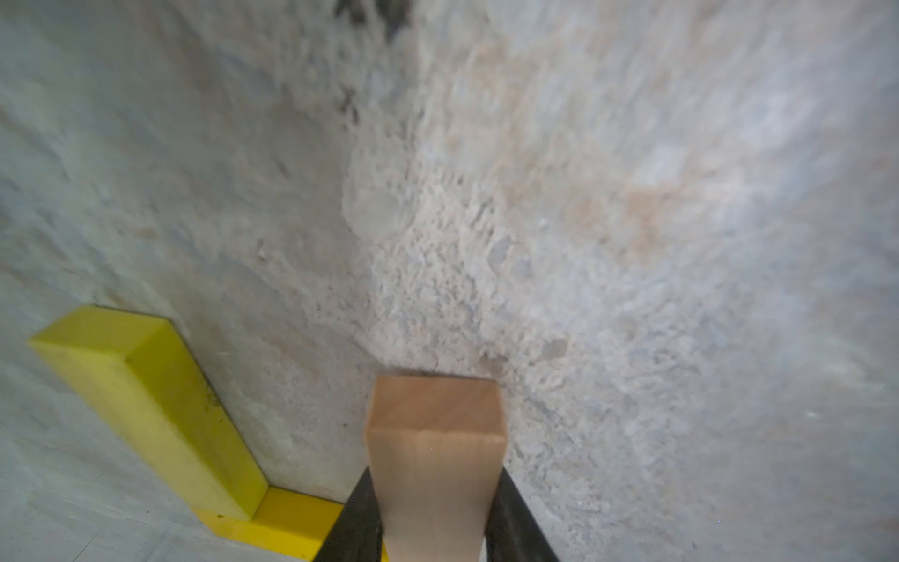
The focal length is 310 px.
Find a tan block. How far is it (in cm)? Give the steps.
Location: (435, 437)
Edge pixels: (369, 468), (502, 468)
Apparent size = 502 - 369 = 133 px
Physical size ≈ 2.9 cm
Distance = focal length · physical size / apparent size = 310 · 2.9 / 133 = 6.8 cm
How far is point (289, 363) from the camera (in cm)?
7.9
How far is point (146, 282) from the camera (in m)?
0.073
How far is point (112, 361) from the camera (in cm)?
7.2
